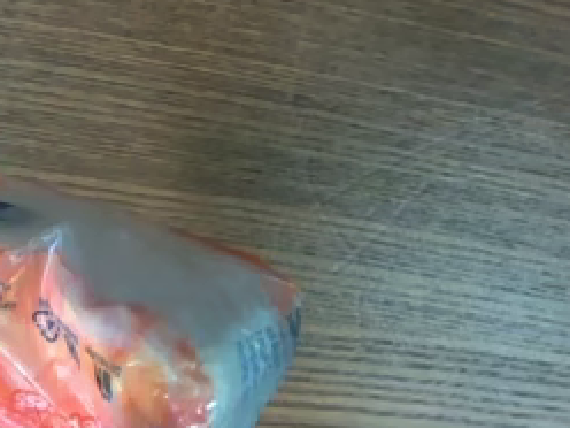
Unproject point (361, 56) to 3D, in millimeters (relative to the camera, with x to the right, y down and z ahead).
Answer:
(15, -32, 158)

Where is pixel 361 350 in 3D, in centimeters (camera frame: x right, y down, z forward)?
(1.9, 3.6, 20.3)

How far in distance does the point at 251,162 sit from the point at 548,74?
6.4 cm

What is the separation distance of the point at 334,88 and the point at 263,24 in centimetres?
2.1

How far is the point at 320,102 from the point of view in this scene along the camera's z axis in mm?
162

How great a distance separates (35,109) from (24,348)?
77mm

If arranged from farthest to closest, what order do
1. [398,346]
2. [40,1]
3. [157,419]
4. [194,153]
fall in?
1. [398,346]
2. [194,153]
3. [40,1]
4. [157,419]

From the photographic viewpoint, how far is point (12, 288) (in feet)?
0.292

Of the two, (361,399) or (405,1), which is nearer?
(405,1)

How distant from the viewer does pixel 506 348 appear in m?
0.210

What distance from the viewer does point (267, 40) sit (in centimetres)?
15.3

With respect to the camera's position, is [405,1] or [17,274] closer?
[17,274]

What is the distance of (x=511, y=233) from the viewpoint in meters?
0.189

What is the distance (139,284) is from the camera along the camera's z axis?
87 millimetres

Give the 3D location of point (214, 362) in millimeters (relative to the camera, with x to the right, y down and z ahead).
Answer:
(-8, 16, 81)

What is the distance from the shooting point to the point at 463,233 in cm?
18.7

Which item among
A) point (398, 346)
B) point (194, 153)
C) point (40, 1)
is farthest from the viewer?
point (398, 346)

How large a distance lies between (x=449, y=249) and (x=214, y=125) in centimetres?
6.7

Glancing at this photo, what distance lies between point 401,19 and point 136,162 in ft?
0.205

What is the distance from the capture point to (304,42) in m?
0.155

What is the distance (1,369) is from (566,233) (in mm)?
144

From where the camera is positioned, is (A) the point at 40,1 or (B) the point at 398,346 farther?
(B) the point at 398,346

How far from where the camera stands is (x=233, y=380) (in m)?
0.083
